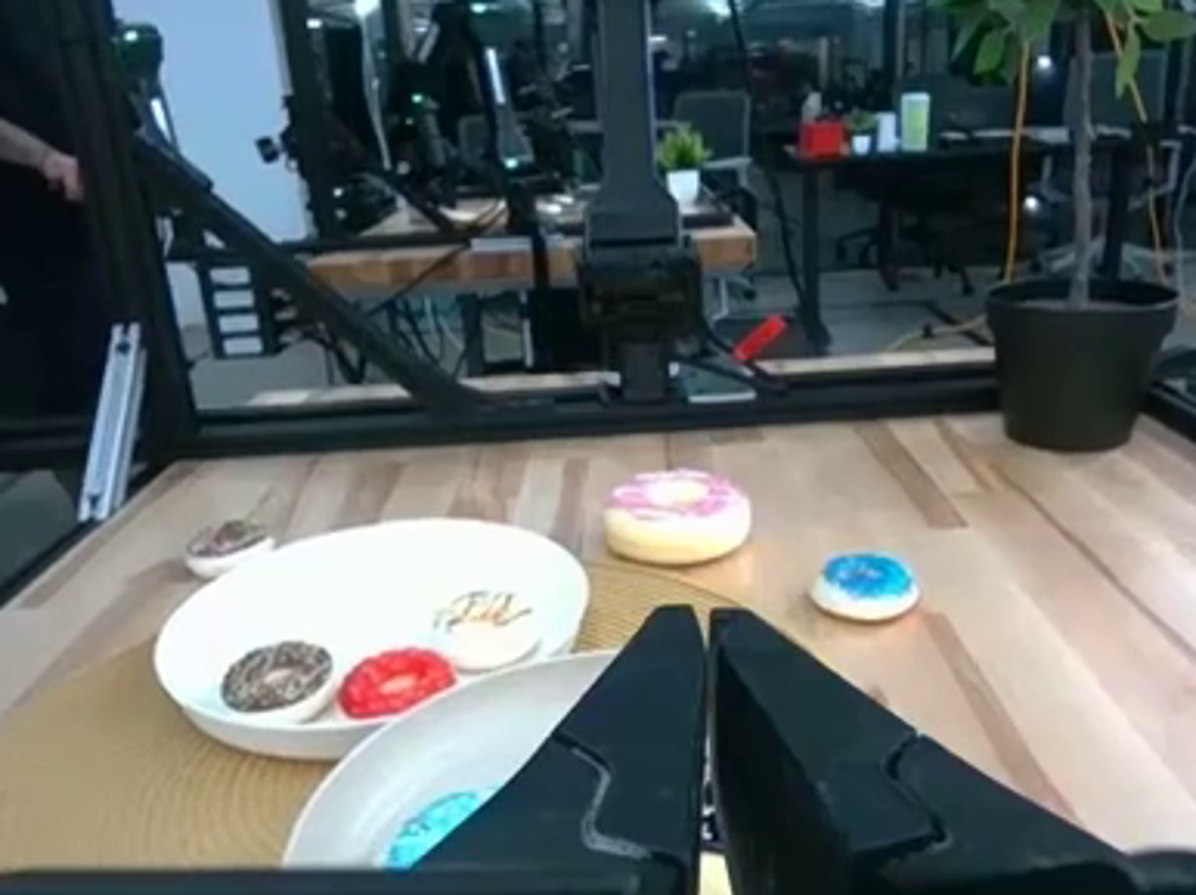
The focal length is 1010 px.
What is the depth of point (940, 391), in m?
0.767
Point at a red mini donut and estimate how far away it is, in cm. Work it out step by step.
Location: (398, 679)
Edge pixels: (342, 707), (441, 657)
Size in pixels = √((441 - 342)² + (707 - 657)²) = 111 px
Physical size ≈ 4.4 cm
Depth = focal length × physical size / size in pixels = 1010 × 4.4 / 111 = 40.0 cm
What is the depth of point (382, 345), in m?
0.782
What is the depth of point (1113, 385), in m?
0.641
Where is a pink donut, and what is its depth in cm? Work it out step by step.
Location: (680, 512)
Edge pixels: (605, 518), (748, 518)
Size in pixels = 748 - 605 = 143 px
Physical size ≈ 7.7 cm
Depth = focal length × physical size / size in pixels = 1010 × 7.7 / 143 = 54.4 cm
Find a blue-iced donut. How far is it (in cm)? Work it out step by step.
Location: (866, 586)
Edge pixels: (813, 586), (915, 586)
Size in pixels = 915 - 813 = 102 px
Physical size ≈ 4.8 cm
Depth = focal length × physical size / size in pixels = 1010 × 4.8 / 102 = 47.5 cm
